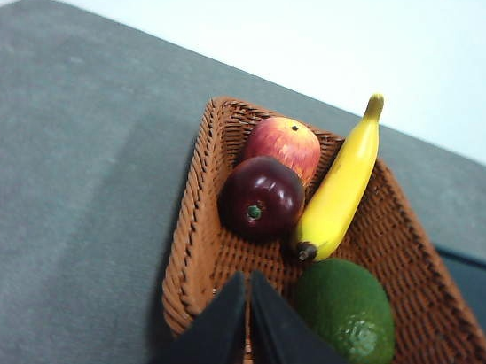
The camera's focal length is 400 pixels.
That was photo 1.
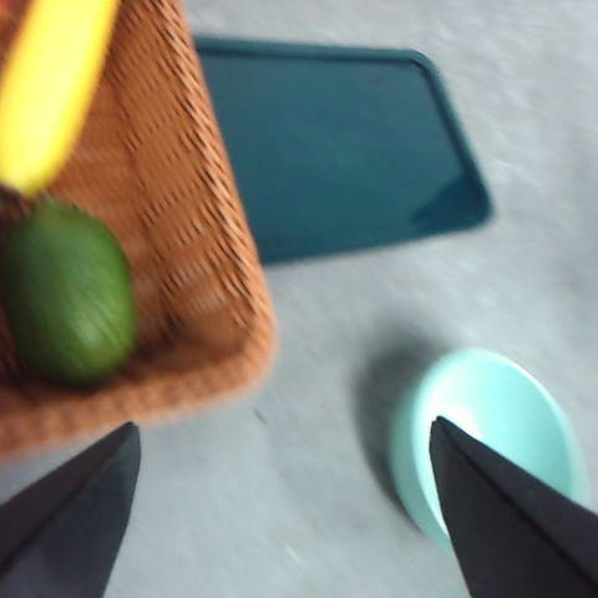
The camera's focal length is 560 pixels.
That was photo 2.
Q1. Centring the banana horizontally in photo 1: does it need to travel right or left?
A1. Left.

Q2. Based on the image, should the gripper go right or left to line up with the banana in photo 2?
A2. Left.

